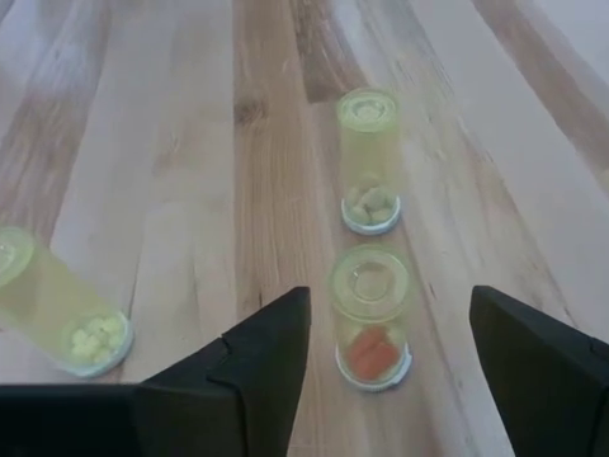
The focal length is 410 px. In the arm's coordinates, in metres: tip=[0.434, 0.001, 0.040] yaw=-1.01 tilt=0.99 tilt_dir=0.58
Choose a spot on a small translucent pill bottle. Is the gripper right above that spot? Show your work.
Small translucent pill bottle: at (5, 272)
Where the gripper would land: (392, 300)
Error right in the picture: about -0.108 m
Error up in the picture: about 0.008 m
Picture right, in the arm's axes = (cos(yaw), sin(yaw)) = (cos(-1.01), sin(-1.01)) = (0.532, -0.847)
Picture up, in the arm's axes = (-sin(yaw), cos(yaw)) = (0.847, 0.532)
Move = error right * picture right + error up * picture up = -0.108 * (0.532, -0.847) + 0.008 * (0.847, 0.532) = (-0.051, 0.096) m
Goal = tip + move = (0.434, 0.001) + (-0.051, 0.096) = (0.383, 0.097) m
Distance to move = sqrt((-0.051)^2 + 0.096^2) = 0.109 m
Lined up (within 0.02 m)? 0.109 >= 0.02, so no
